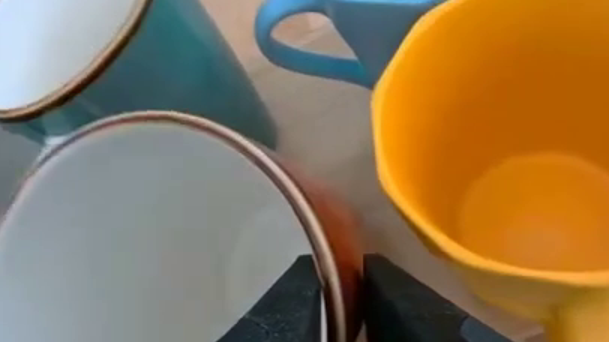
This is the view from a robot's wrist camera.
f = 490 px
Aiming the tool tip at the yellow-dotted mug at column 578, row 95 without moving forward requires 82 mm right and 29 mm up.
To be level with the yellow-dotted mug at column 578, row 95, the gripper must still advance 66 mm.
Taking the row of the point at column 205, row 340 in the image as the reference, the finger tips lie above it.
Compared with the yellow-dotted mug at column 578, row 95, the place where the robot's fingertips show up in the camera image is lower.
